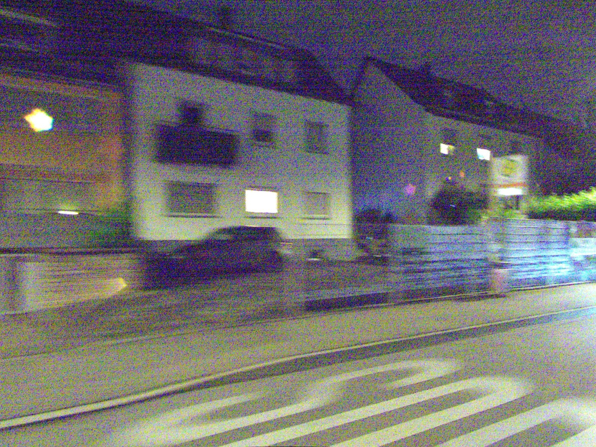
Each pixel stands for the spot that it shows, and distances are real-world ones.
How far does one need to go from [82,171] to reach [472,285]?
13.5 meters

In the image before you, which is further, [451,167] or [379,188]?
[379,188]

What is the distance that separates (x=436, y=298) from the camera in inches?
314

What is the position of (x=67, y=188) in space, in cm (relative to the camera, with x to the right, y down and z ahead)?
(-849, -124, 1330)

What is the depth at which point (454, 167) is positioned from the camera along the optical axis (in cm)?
2110

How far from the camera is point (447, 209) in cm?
1894

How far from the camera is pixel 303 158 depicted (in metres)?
16.1

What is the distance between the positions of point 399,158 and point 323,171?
680cm

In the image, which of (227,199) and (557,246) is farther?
(227,199)

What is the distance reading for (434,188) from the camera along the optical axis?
2020 cm

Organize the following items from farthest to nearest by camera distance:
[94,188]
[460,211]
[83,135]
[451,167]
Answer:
[451,167] > [460,211] > [94,188] > [83,135]

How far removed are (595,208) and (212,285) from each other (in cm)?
1377

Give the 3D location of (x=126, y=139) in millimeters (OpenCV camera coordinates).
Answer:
(-5930, -2795, 12518)

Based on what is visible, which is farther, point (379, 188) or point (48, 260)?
point (379, 188)

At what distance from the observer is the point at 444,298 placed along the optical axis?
26.0 ft

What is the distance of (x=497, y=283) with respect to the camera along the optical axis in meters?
9.13

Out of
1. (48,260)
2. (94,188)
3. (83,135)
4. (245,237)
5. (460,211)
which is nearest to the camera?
(48,260)

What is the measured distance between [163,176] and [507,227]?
1120 cm

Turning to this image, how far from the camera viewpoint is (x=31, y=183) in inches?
503

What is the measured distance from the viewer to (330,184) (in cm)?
1682

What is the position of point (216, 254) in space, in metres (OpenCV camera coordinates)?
(-2.46, 0.91, 10.98)

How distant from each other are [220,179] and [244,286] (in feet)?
22.3

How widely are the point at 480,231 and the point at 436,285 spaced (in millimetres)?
2093
